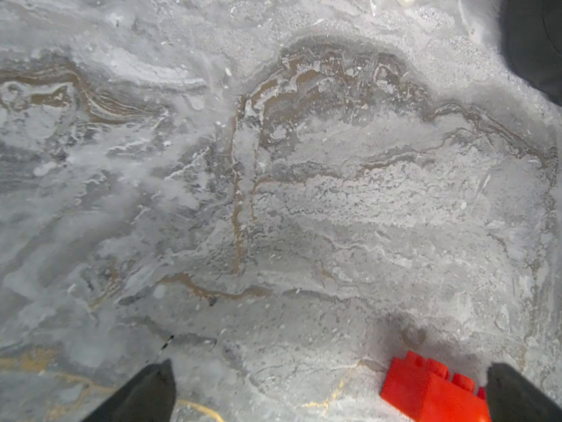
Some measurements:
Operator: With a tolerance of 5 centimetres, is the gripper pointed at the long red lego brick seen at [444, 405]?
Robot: no
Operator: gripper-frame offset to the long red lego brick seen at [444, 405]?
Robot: right: 4.8 centimetres, down: 4.9 centimetres, forward: 2.5 centimetres
